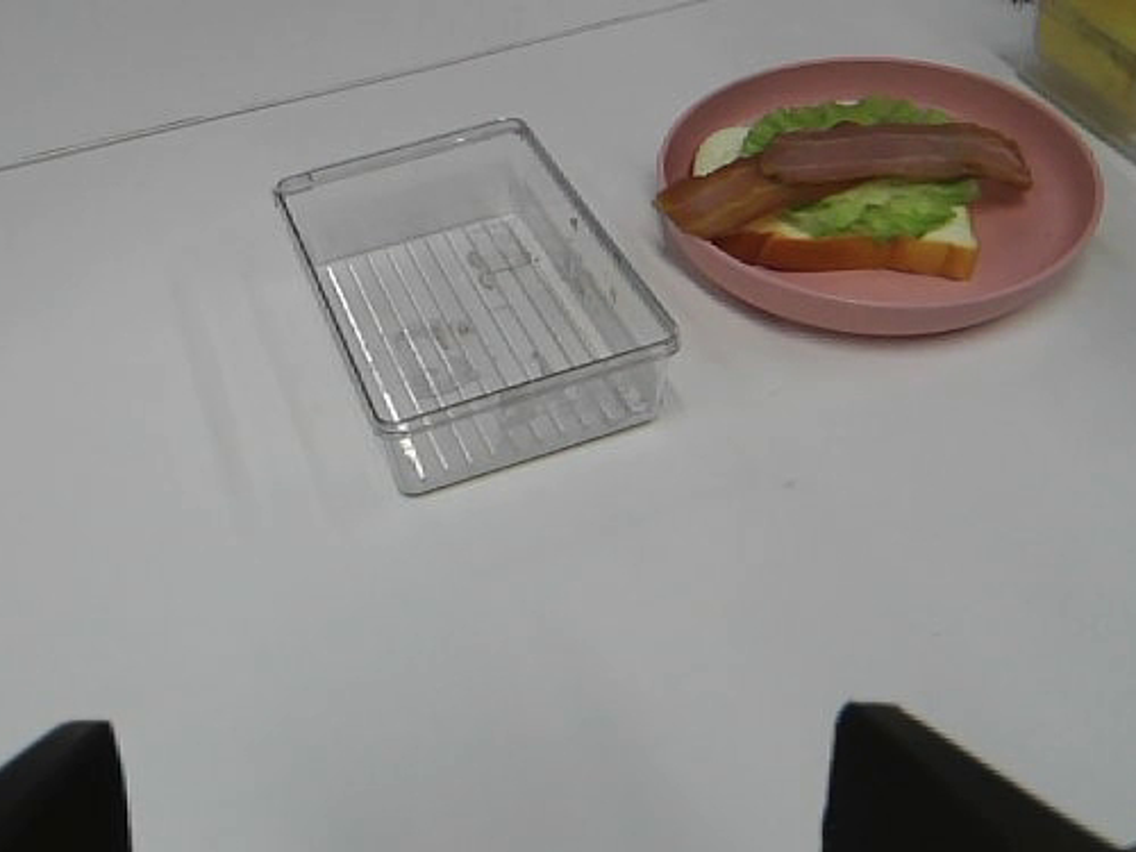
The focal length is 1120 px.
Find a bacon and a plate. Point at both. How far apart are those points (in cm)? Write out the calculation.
Bacon: at (848, 153), depth ~ 54.0 cm
Plate: at (1034, 232), depth ~ 54.7 cm
Gap in the image plane ~ 9.9 cm
Depth gap = 54.7 - 54.0 = 0.7 cm
Distance = sqrt(gap in the image plane**2 + depth gap**2) = sqrt(9.9**2 + 0.7**2) = 9.9 cm
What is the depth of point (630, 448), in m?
0.486
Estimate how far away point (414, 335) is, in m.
0.545
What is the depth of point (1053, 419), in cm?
47.9
